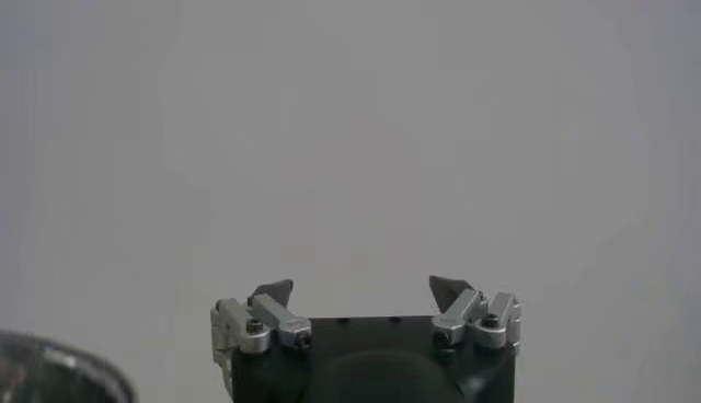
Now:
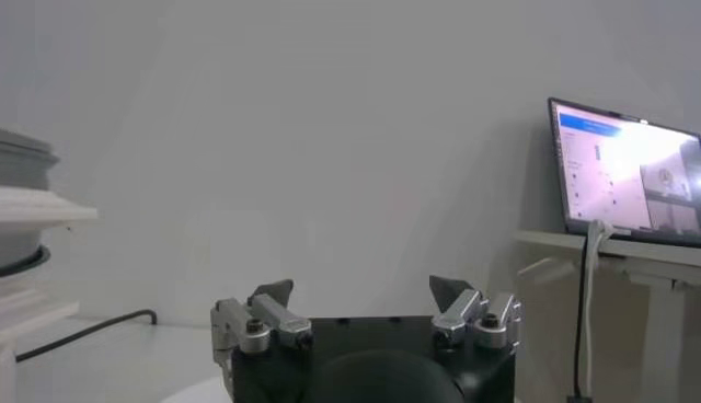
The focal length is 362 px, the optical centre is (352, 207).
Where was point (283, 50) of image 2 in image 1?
[433, 184]
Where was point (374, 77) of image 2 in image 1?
[551, 209]
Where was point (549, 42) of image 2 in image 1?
out of view
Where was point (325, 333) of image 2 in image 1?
on the gripper
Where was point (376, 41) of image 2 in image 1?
[553, 164]
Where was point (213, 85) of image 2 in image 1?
[351, 227]
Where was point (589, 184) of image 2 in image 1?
out of view
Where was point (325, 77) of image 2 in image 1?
[486, 212]
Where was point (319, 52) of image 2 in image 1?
[477, 182]
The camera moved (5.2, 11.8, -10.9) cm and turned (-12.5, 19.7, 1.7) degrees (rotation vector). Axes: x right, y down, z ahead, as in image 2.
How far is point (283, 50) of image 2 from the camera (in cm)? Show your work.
Same point in image 1: (433, 184)
Lens distortion: small
Without the rotation = (433, 184) rotated by (12.5, -19.7, -1.7) degrees = (305, 102)
Disparity in y = 102 - 50 = 52 px
Pixels from centre = 102 - 207 = -105 px
Depth = (focal length × move down - pixels from centre × move ahead) / disparity = (362 × 11.8 - (-105) × (-10.9)) / 52 = (4271.6 - 1144.5) / 52 = 3127.1 / 52 = 60.1 cm
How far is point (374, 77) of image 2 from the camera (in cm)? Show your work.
Same point in image 1: (551, 209)
Lens distortion: small
Without the rotation = (551, 209) rotated by (12.5, -19.7, -1.7) degrees = (411, 129)
Disparity in y = 129 - 77 = 52 px
Pixels from centre = 129 - 207 = -78 px
Depth = (focal length × move down - pixels from centre × move ahead) / disparity = (362 × 11.8 - (-78) × (-10.9)) / 52 = (4271.6 - 850.2) / 52 = 3421.4 / 52 = 65.8 cm
